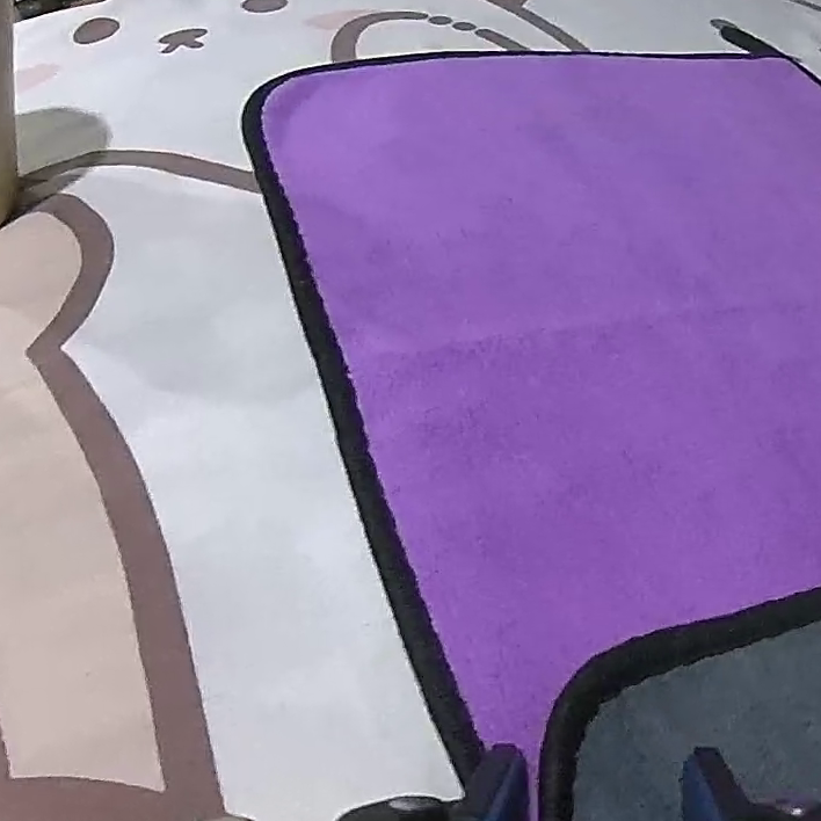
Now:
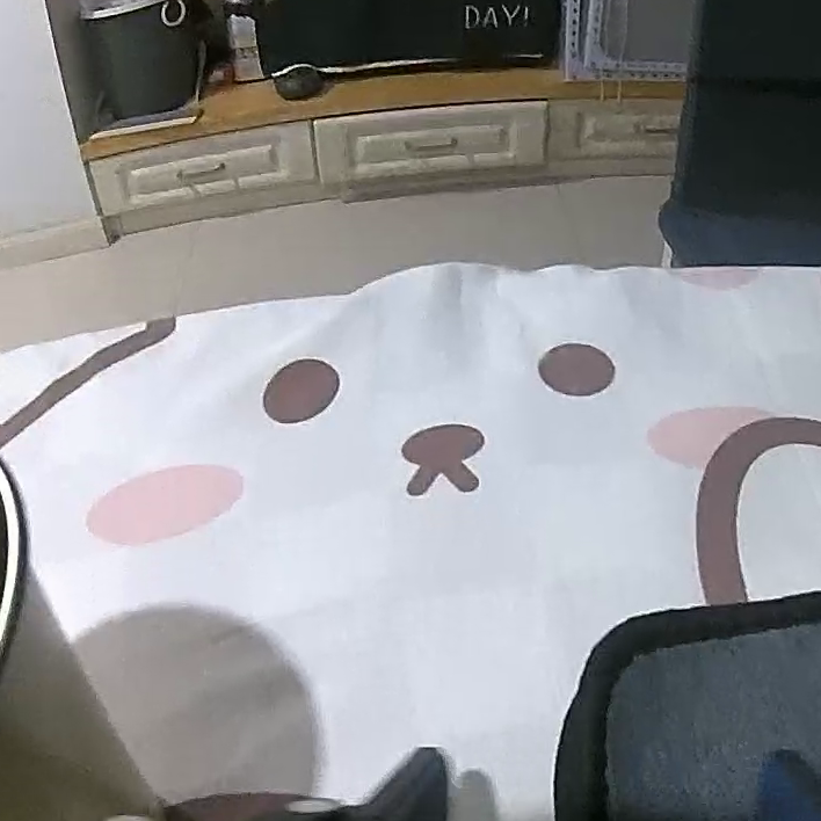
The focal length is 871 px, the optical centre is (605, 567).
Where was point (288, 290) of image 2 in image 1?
hidden
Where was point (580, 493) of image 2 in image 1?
[263, 44]
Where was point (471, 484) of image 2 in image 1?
[199, 47]
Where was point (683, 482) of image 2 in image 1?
[325, 35]
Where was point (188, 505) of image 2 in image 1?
[29, 81]
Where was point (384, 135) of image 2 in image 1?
hidden
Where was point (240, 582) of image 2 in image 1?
[63, 98]
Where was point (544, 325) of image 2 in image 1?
out of view
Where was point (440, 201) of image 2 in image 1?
hidden
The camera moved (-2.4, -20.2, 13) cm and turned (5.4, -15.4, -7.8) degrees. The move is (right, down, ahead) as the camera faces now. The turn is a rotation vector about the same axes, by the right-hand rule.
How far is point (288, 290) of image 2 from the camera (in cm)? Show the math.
Match in image 1: hidden, so can't triangulate
Depth ≈ 148.9 cm
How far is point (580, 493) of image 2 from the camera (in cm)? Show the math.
Match in image 1: (263, 44)
Lens distortion: too large to triangulate
Depth ≈ 24.6 cm
